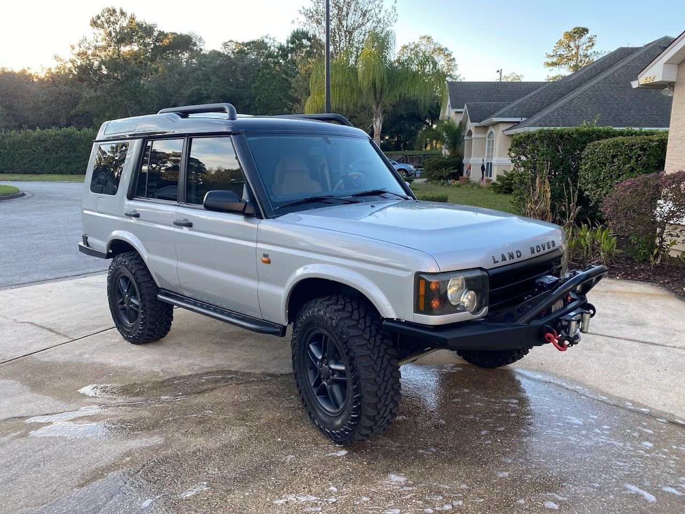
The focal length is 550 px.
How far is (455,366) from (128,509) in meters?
2.86

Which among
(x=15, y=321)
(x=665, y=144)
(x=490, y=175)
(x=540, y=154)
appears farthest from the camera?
(x=490, y=175)

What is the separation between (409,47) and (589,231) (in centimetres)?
2109

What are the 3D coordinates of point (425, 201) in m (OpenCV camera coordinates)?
(0.67, -0.44, 4.45)

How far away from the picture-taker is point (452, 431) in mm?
3627

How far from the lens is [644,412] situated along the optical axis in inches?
152

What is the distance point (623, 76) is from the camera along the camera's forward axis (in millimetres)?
23422

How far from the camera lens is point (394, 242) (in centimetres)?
308

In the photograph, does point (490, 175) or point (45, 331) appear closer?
point (45, 331)

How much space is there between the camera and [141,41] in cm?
6112

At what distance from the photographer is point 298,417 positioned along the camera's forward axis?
3857mm

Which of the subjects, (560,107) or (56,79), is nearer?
(560,107)

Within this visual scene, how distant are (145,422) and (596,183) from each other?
876cm

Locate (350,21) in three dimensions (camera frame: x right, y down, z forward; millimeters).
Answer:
(485, -14222, 33281)

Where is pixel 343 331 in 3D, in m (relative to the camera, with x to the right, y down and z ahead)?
(0.00, 0.44, 3.22)

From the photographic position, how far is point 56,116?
5281 cm

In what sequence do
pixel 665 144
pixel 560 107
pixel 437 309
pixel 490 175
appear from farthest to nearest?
pixel 490 175 → pixel 560 107 → pixel 665 144 → pixel 437 309

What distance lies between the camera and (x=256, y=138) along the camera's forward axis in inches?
160

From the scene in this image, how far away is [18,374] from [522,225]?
4300mm

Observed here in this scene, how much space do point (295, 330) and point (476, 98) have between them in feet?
120

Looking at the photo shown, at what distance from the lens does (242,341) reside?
5.49 metres

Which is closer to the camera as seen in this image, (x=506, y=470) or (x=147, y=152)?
(x=506, y=470)

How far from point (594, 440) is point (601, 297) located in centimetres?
353
